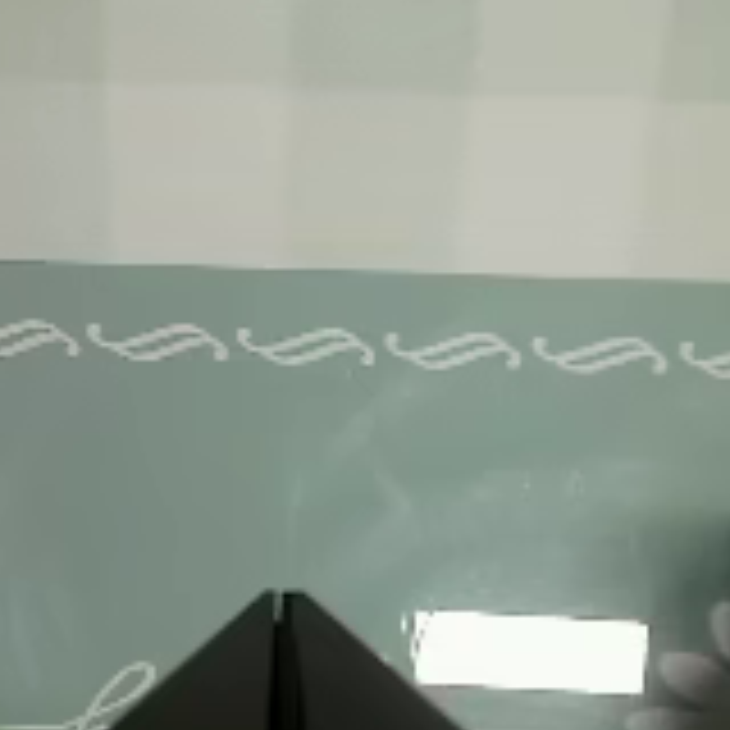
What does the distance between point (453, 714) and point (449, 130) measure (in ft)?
0.57

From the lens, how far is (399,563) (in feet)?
0.98

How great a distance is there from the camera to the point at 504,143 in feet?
0.86

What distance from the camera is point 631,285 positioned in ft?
0.91

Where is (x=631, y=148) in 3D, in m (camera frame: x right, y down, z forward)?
(0.065, -0.053, 0.265)

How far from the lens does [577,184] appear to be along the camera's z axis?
0.877 feet

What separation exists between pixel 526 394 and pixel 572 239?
4.3cm

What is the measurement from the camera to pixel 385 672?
0.15 metres

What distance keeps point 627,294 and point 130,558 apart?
0.503 ft

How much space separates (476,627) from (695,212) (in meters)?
0.13

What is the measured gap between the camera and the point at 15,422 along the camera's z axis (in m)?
0.27

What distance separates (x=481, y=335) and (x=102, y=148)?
10.8cm

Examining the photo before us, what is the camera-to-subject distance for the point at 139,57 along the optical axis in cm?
24.6

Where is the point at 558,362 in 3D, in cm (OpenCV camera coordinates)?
(5.1, 0.0, 28.3)

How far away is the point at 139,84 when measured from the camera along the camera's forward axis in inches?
9.78

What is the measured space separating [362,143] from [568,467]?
10.6cm

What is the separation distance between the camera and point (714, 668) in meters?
0.32

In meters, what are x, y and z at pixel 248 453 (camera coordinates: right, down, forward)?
(-0.032, 0.024, 0.283)
